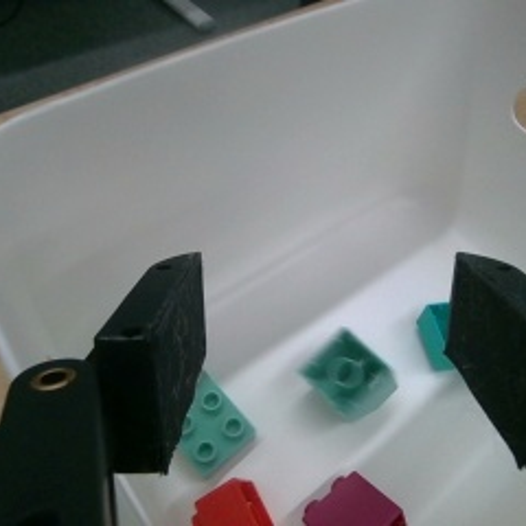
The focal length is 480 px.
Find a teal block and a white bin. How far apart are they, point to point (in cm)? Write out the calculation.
Teal block: pixel (349, 375), depth ≈ 23.1 cm
White bin: pixel (314, 152), depth ≈ 24.3 cm
Gap in the image plane ≈ 11.2 cm
Depth gap = 24.3 - 23.1 = 1.2 cm
Distance = √(gap in the image plane² + depth gap²) = √(11.2² + 1.2²) = 11.3 cm
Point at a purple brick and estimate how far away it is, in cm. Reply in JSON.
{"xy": [353, 487], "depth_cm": 20.2}
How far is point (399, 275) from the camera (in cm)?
29.3
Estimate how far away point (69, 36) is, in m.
1.512
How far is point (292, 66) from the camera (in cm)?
19.2
